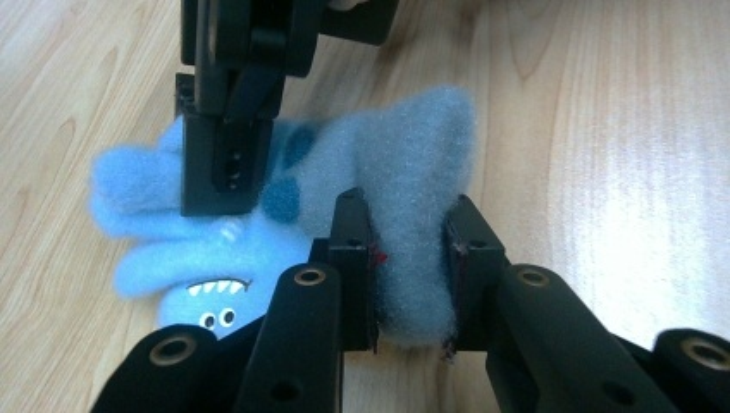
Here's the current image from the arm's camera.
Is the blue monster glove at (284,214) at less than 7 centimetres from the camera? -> no
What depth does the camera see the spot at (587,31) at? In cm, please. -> Maybe 13.9 centimetres.
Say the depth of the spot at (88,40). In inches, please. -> 9.0 inches from the camera.
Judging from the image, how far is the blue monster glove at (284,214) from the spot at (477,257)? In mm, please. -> That's roughly 53 millimetres.
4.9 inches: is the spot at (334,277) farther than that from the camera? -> no
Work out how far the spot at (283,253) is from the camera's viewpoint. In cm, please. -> Roughly 9.9 centimetres.
